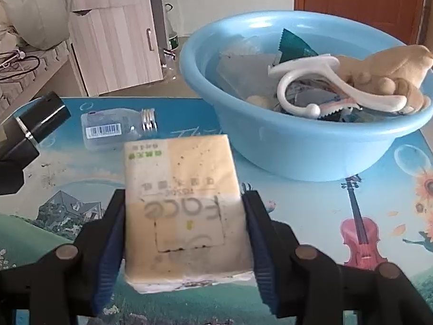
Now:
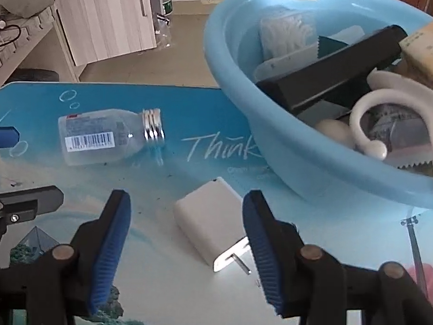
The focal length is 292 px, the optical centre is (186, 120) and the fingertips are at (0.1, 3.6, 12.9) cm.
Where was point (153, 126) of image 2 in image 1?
[149, 121]
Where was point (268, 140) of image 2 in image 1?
[225, 123]
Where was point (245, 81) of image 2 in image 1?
[208, 83]
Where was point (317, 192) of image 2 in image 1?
[266, 158]
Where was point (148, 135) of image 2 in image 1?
[145, 127]
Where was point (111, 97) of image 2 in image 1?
[119, 107]
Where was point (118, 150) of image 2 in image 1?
[124, 137]
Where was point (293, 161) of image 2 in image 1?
[245, 135]
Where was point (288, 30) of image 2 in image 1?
[240, 52]
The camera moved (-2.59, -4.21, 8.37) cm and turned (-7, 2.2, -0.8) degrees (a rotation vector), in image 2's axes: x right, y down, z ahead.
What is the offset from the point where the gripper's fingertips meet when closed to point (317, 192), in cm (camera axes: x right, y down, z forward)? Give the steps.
Match in image 1: (266, 158)
Lens distortion: too large to triangulate
Depth by eye ~ 15.8 cm
Right of the camera ~ 7.8 cm
Down from the camera ~ 4.3 cm
From the fingertips = (right, down, depth) - fingertips = (7.8, 4.3, 15.8) - (0.1, 3.6, 12.9) = (7.7, 0.7, 2.9) cm
Is that point where the fingertips would close? no
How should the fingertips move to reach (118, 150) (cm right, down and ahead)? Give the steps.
Match in image 1: (124, 137)
Lens distortion: small
Corrected for the turn = (124, 137) rotated by (7, -2.2, 0.8) degrees = (112, 100)
Shift in y = 100 - 150 = -50 px
Pixels from centre = 100 - 120 = -20 px
Depth = (focal length * move down - pixels from centre * move ahead) / shift = (292 * (-4.21) - (-20) * 8.37) / (-50) = (-1229.32 - (-167.4)) / (-50) = -1061.92 / (-50) = 21.2 cm
Right of the camera ~ -5.1 cm
Down from the camera ~ 2.2 cm
From the fingertips = (right, down, depth) - fingertips = (-5.1, 2.2, 21.2) - (0.1, 3.6, 12.9) = (-5.2, -1.4, 8.3) cm
Is that point where the fingertips would close? no
